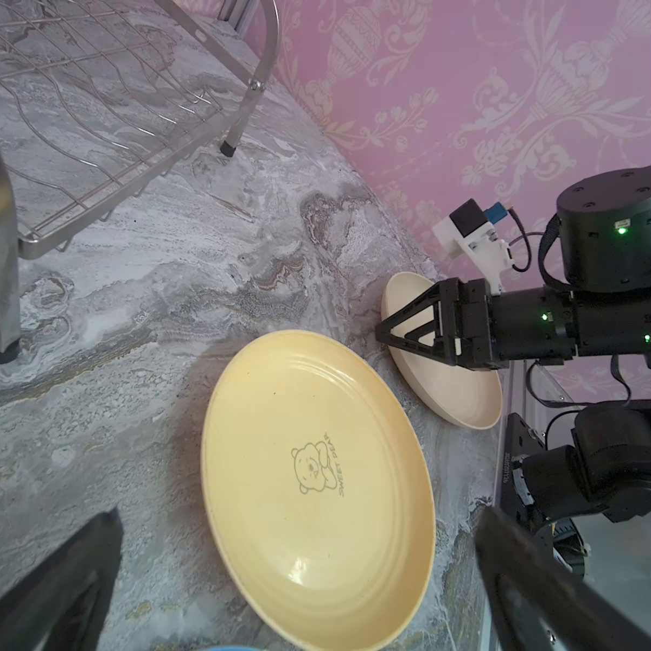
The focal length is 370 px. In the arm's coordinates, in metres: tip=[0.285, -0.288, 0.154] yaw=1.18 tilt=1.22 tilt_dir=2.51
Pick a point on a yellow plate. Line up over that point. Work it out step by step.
Yellow plate: pixel (315, 476)
Where the gripper would land: (139, 585)
Error right in the picture: about 0.110 m
Error up in the picture: about 0.067 m
Picture right, in the arm's axes = (cos(yaw), sin(yaw)) = (cos(1.18), sin(1.18)) = (0.381, 0.925)
Picture up, in the arm's axes = (-sin(yaw), cos(yaw)) = (-0.925, 0.381)
Move = error right * picture right + error up * picture up = 0.110 * (0.381, 0.925) + 0.067 * (-0.925, 0.381) = (-0.020, 0.127) m
Target = tip + move = (0.285, -0.288) + (-0.020, 0.127) = (0.265, -0.161) m
Distance to move = sqrt((-0.020)^2 + 0.127^2) = 0.129 m
Already lined up (within 0.02 m)? 0.129 >= 0.02, so no
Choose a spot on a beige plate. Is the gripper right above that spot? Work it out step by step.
Beige plate: pixel (460, 391)
Where the gripper would land: (139, 585)
Error right in the picture: about 0.337 m
Error up in the picture: about 0.200 m
Picture right, in the arm's axes = (cos(yaw), sin(yaw)) = (cos(1.18), sin(1.18)) = (0.381, 0.925)
Picture up, in the arm's axes = (-sin(yaw), cos(yaw)) = (-0.925, 0.381)
Move = error right * picture right + error up * picture up = 0.337 * (0.381, 0.925) + 0.200 * (-0.925, 0.381) = (-0.057, 0.388) m
Target = tip + move = (0.285, -0.288) + (-0.057, 0.388) = (0.228, 0.100) m
Distance to move = sqrt((-0.057)^2 + 0.388^2) = 0.392 m
Lined up (within 0.02 m)? 0.392 >= 0.02, so no
